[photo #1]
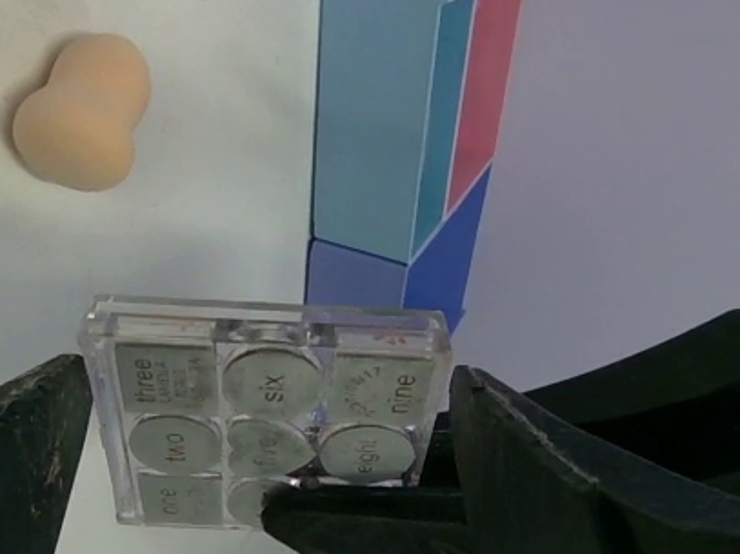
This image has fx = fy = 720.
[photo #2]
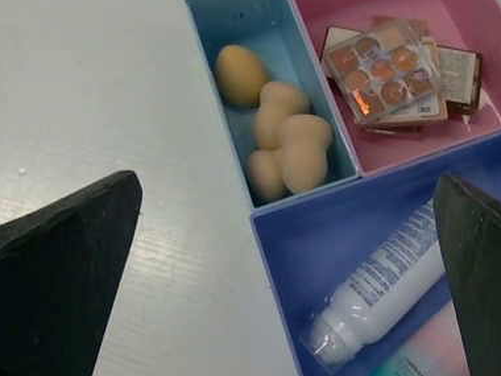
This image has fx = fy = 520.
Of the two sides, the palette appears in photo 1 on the left.
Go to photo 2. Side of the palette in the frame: right.
